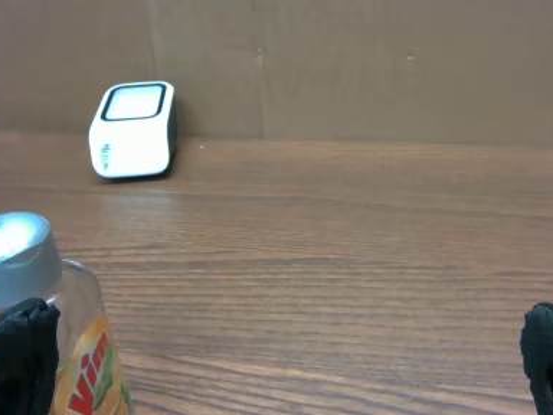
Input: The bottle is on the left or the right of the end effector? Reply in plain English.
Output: Hmm, left.
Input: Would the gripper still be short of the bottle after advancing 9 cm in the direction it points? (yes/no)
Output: No
